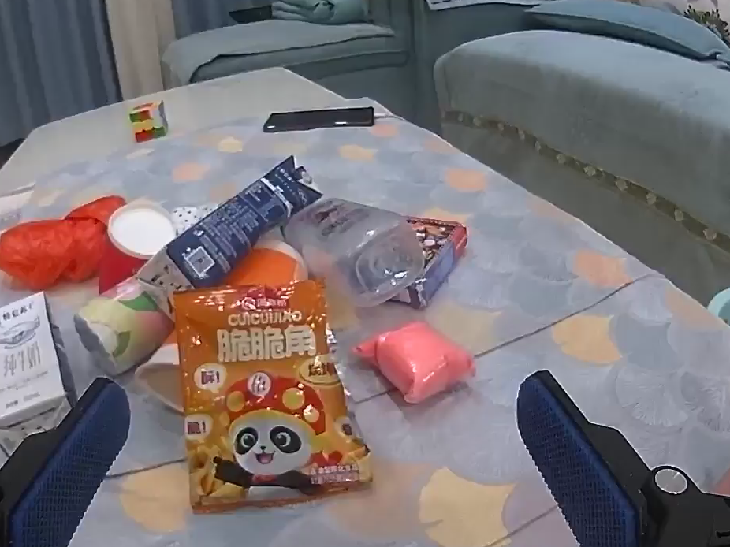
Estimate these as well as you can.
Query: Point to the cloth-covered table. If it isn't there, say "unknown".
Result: <521, 522>
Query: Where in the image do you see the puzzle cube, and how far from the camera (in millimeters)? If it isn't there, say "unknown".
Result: <147, 120>, 767 mm
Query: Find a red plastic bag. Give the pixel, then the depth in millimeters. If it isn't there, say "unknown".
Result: <52, 250>, 378 mm
